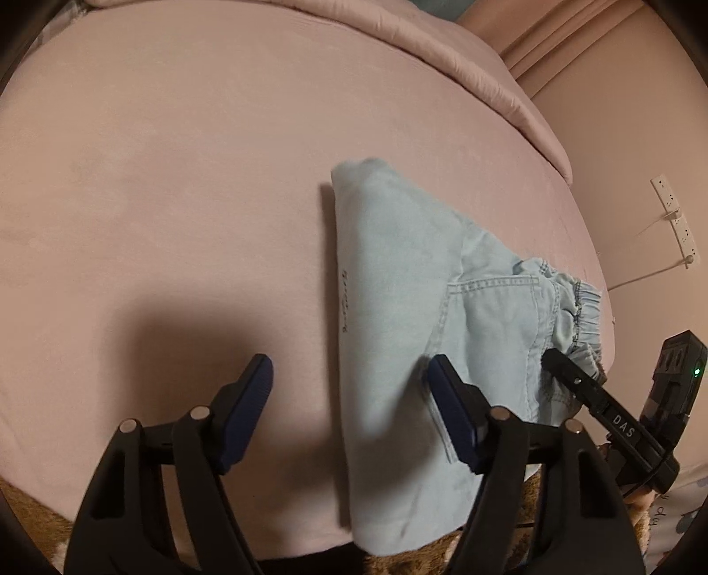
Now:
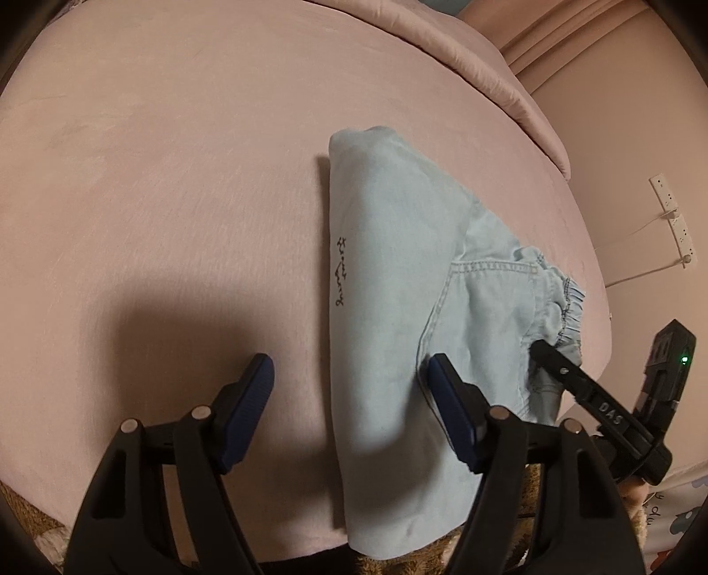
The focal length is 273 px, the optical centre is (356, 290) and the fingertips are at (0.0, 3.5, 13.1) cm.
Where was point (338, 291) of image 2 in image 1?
[343, 319]
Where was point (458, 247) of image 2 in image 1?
[454, 268]
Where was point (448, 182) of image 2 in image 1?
[440, 208]
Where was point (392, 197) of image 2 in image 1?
[385, 228]
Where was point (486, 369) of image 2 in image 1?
[484, 384]
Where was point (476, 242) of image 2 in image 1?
[472, 261]
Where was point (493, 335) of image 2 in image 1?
[490, 352]
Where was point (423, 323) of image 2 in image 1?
[423, 344]
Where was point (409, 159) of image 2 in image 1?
[399, 190]
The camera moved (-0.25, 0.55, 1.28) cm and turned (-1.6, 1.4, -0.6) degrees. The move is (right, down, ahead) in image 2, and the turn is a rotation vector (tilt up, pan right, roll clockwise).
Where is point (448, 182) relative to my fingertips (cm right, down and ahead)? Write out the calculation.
In image 1: (440, 208)
Lens distortion: too large to triangulate
Depth ≈ 14.6 cm
Right of the camera ≈ 5.5 cm
Down from the camera ≈ -6.4 cm
From the fingertips = (right, down, depth) - fingertips = (5.5, -6.4, 14.6) - (0.0, 3.5, 13.1) = (5.5, -9.9, 1.5) cm
Between the fingers? no
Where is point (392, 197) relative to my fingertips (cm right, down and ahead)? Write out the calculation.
In image 1: (385, 228)
Lens distortion: too large to triangulate
Depth ≈ 12.1 cm
Right of the camera ≈ 1.7 cm
Down from the camera ≈ -4.3 cm
From the fingertips = (right, down, depth) - fingertips = (1.7, -4.3, 12.1) - (0.0, 3.5, 13.1) = (1.7, -7.8, -1.0) cm
Between the fingers? no
